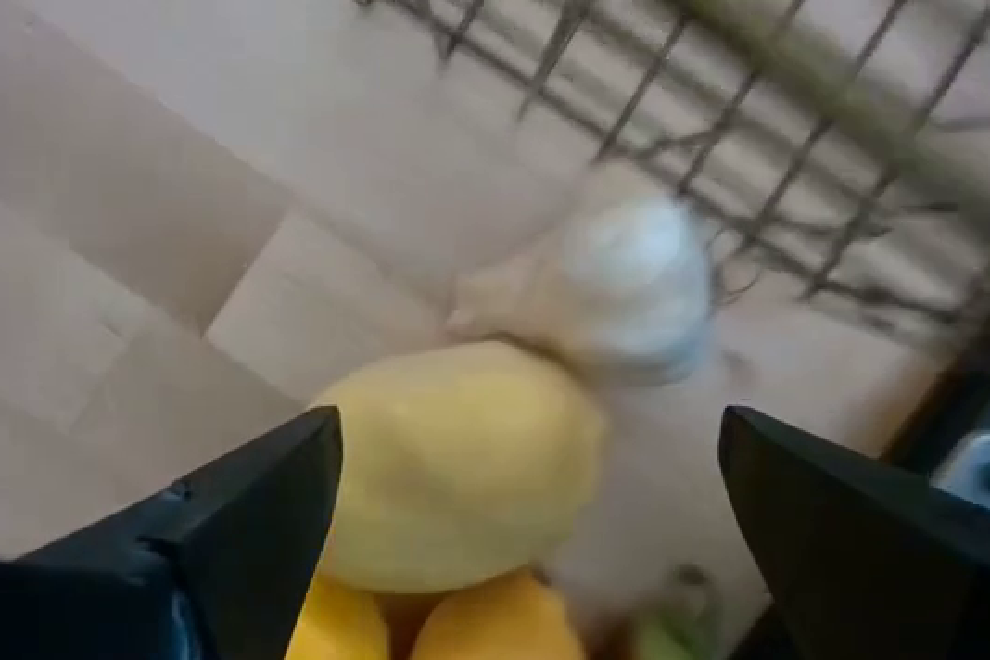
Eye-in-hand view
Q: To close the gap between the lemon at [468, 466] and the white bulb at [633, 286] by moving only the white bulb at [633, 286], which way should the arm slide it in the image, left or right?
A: left
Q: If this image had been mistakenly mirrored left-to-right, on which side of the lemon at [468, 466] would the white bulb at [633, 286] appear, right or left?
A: left
